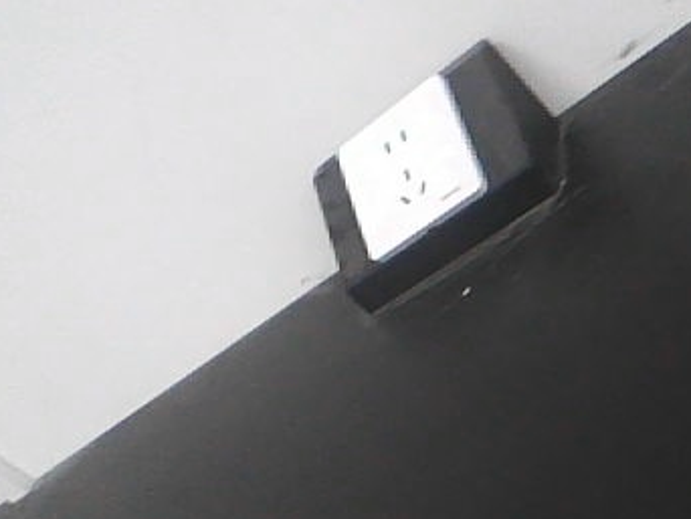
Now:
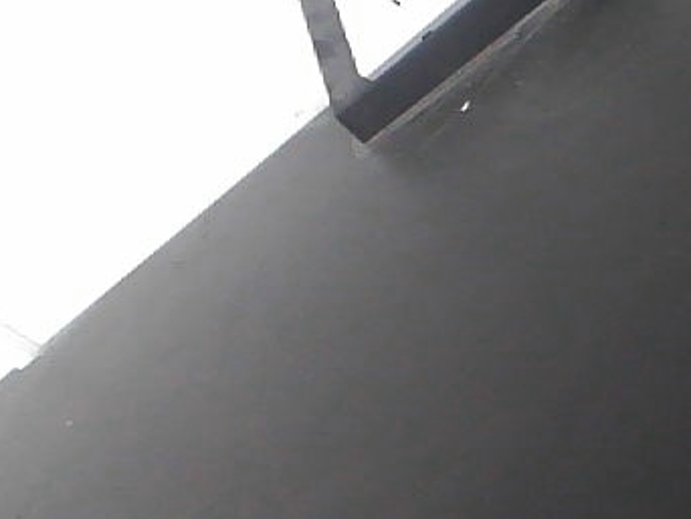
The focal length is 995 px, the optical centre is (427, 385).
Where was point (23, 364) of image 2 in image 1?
[15, 497]
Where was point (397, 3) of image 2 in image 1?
[405, 200]
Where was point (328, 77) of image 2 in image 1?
[340, 256]
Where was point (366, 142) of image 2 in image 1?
[372, 313]
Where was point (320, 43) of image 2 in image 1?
[334, 227]
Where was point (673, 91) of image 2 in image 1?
[652, 300]
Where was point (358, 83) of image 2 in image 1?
[368, 264]
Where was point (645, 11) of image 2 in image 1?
[625, 227]
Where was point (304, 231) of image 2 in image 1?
[313, 389]
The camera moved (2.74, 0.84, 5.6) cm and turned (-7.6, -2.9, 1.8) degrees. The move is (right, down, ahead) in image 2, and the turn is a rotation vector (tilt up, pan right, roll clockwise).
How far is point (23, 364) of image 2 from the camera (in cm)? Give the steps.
In image 1: (15, 497)
Lens distortion: small
With the camera's turn undone = (15, 497) rotated by (7.6, 2.9, -1.8) degrees = (77, 375)
Shift in x = 77 − 23 = 54 px
Pixels from centre = 77 − 427 = -350 px
Depth = (focal length × move right − pixels from centre × move ahead) / shift = (995 × 2.74 − (-350) × 5.6) / 54 = (2726.3 − (-1960)) / 54 = 4686.3 / 54 = 86.8 cm
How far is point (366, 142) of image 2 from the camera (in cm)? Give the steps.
In image 1: (372, 313)
Lens distortion: small
With the camera's turn undone = (372, 313) rotated by (7.6, 2.9, -1.8) degrees = (418, 179)
Shift in x = 418 − 366 = 52 px
Pixels from centre = 418 − 427 = -9 px
Depth = (focal length × move right − pixels from centre × move ahead) / shift = (995 × 2.74 − (-9) × 5.6) / 52 = (2726.3 − (-50.4)) / 52 = 2776.7 / 52 = 53.4 cm
